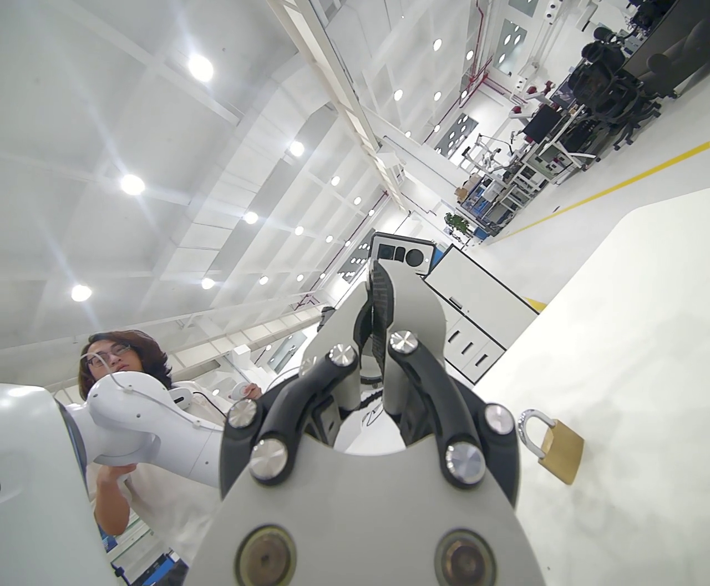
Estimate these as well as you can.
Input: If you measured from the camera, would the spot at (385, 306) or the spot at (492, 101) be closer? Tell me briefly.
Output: The spot at (385, 306), I think.
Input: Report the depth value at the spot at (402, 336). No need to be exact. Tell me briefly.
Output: Maybe 0.09 meters.
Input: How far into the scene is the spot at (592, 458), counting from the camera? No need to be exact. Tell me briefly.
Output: About 0.22 meters.
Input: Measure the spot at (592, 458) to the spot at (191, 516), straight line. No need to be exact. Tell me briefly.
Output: 1.01 meters
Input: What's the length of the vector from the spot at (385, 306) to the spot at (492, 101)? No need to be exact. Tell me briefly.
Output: Looks like 7.47 meters.
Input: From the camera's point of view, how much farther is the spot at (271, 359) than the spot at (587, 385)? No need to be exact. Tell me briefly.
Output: Something like 6.04 meters.
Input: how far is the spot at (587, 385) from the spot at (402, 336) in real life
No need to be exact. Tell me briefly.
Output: Estimated: 0.31 meters.
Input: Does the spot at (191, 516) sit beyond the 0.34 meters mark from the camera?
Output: yes
